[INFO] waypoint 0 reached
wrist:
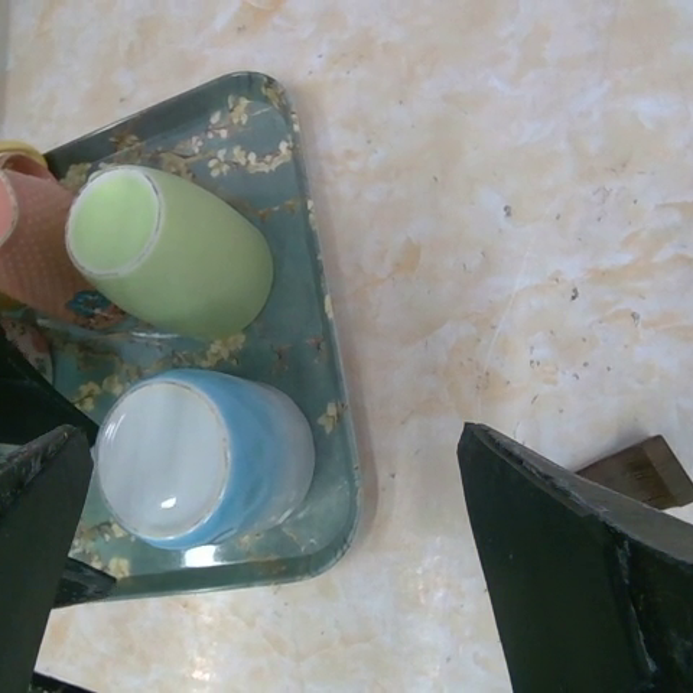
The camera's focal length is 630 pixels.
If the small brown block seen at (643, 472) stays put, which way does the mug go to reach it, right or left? Right
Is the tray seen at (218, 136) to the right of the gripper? No
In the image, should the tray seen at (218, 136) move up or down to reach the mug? Down
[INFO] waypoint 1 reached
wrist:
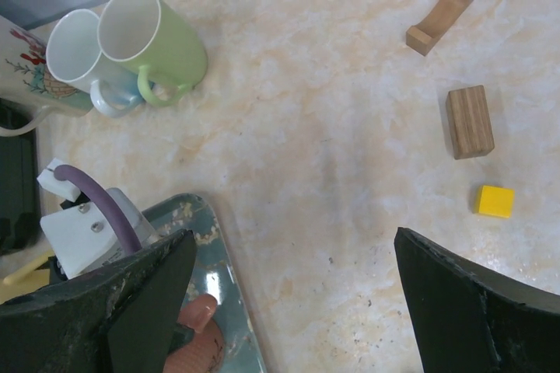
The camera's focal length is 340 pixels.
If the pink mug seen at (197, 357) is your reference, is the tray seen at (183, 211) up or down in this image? Up
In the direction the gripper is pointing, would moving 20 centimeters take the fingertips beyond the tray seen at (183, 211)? Yes
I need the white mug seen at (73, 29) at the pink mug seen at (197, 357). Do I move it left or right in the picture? Right
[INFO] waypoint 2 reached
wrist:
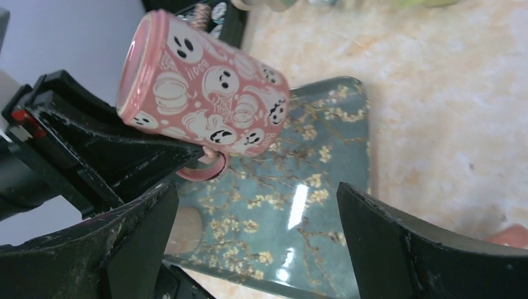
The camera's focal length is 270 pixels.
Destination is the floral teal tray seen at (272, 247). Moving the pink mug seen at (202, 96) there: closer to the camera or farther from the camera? Farther
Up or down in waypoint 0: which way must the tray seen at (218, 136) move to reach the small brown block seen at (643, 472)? Down
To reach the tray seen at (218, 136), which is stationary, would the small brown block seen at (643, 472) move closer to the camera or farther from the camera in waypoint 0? Farther
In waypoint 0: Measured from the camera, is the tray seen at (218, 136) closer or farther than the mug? Farther
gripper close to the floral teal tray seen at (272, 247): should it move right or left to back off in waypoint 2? Left
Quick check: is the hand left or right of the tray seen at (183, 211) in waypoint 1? Right
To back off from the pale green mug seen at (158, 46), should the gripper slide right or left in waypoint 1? Right
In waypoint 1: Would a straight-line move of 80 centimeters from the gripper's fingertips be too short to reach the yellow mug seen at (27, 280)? No
